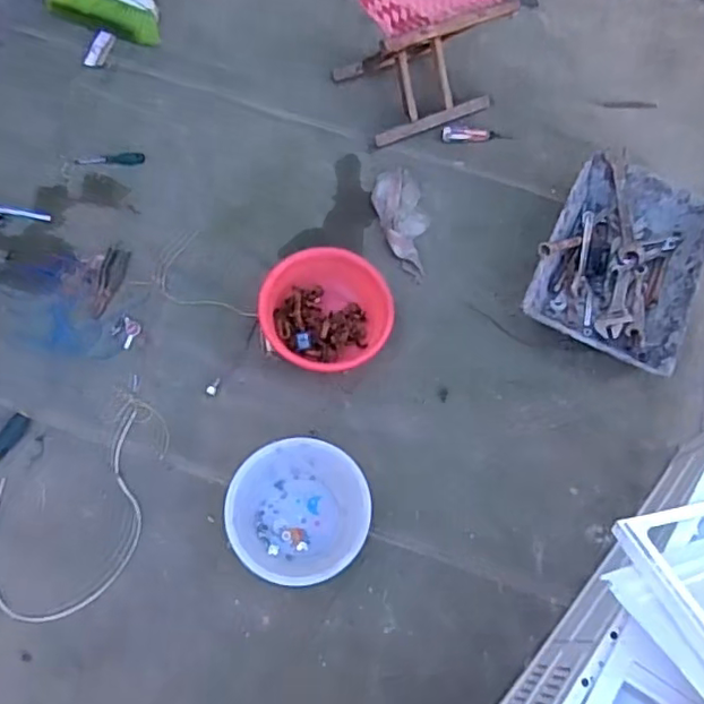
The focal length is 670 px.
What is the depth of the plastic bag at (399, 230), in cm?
148.6
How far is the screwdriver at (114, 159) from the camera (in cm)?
149.1
